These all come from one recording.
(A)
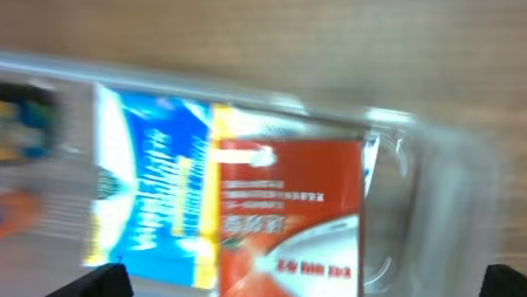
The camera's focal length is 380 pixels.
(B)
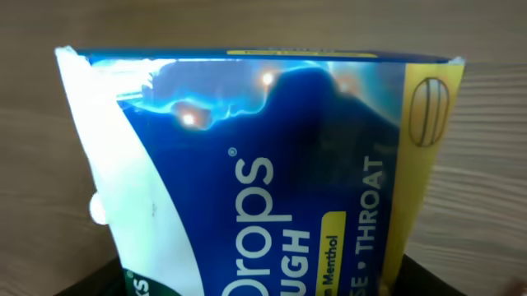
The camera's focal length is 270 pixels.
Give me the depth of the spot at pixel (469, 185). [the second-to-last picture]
Estimated at 230 millimeters.
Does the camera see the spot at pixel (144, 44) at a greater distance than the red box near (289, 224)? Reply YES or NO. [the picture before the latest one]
YES
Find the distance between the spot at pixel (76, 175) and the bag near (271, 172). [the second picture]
538 millimeters or so.
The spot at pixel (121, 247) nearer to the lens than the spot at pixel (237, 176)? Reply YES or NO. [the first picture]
NO
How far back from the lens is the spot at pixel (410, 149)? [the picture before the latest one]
234 millimeters.
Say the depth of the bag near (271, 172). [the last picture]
Estimated at 58 millimeters.
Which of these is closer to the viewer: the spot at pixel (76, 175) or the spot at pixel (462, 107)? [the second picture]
The spot at pixel (462, 107) is nearer the lens.
